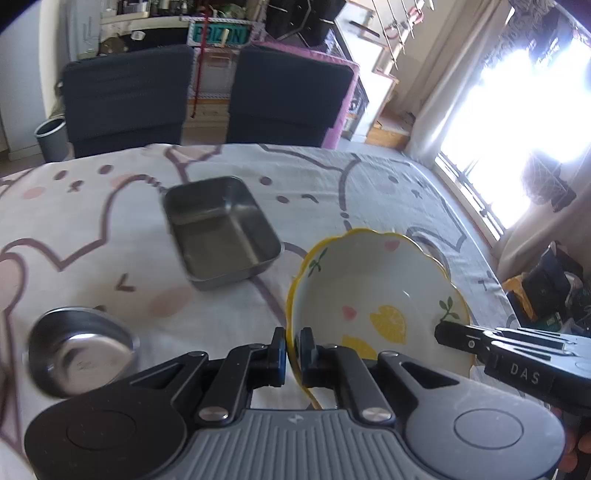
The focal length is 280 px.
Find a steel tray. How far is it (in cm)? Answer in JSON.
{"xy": [222, 229], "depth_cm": 33.3}
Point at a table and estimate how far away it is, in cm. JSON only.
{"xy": [332, 192], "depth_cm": 43.5}
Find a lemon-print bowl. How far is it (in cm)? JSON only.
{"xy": [373, 295], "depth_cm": 20.1}
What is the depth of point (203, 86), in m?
1.466
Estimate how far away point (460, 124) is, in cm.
214.8
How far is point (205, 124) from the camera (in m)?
1.701
